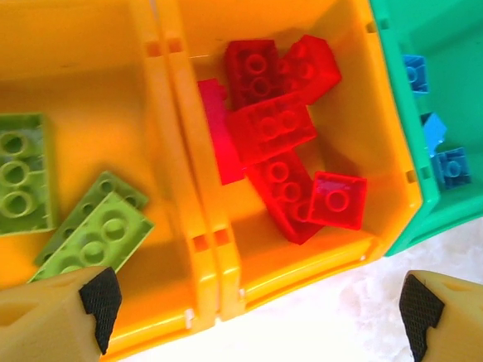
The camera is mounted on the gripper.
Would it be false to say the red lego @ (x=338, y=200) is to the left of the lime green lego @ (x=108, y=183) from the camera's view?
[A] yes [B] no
[A] yes
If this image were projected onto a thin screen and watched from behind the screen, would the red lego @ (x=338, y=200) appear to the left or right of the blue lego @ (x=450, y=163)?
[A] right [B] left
[A] right
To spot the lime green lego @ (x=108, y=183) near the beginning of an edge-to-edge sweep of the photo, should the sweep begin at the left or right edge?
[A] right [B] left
[B] left
